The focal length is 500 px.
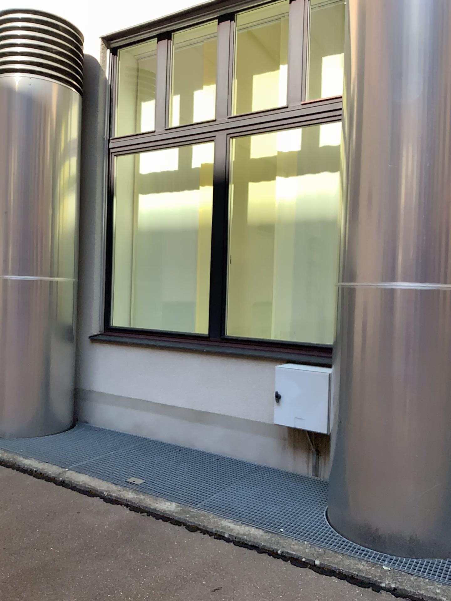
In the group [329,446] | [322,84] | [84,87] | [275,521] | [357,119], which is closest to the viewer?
[357,119]

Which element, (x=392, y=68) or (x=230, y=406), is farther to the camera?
(x=230, y=406)

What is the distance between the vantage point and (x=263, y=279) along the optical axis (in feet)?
14.5

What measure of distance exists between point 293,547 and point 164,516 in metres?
0.75

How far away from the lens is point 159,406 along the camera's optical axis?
4309mm

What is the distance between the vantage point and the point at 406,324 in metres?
2.43

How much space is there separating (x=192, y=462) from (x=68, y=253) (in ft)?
6.85

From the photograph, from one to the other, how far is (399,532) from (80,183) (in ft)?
12.8

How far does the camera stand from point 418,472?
243 centimetres

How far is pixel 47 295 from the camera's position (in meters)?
4.26

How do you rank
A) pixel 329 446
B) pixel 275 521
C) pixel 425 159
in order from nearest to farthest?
pixel 425 159 < pixel 275 521 < pixel 329 446

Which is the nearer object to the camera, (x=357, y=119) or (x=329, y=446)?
(x=357, y=119)

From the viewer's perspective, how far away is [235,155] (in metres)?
4.57

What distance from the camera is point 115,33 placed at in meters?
4.65

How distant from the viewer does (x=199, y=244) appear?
4.77 meters

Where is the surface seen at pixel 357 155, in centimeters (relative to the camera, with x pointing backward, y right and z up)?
(-257, 67, 73)

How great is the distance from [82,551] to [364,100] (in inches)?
104

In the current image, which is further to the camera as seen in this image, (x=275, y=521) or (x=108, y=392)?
(x=108, y=392)

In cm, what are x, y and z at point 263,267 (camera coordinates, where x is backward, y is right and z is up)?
(-441, 32, 27)

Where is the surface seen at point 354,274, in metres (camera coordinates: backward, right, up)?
(-2.60, 0.66, 0.12)

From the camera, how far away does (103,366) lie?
15.3ft

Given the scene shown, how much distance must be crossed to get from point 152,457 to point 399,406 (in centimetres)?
200

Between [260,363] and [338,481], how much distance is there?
129cm
